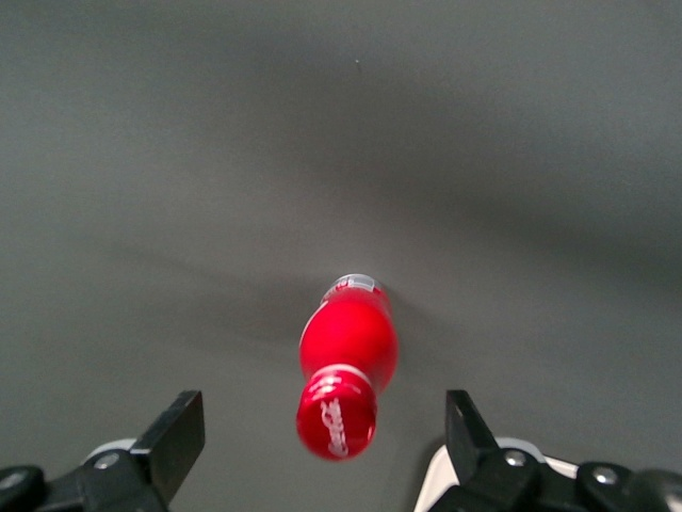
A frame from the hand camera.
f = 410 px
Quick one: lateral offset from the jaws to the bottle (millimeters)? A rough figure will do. That's 11 mm right.
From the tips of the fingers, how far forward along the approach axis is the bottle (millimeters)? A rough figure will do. Roughly 34 mm ahead of the tips.
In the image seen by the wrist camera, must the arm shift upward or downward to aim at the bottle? Shift up, then it points at the bottle.
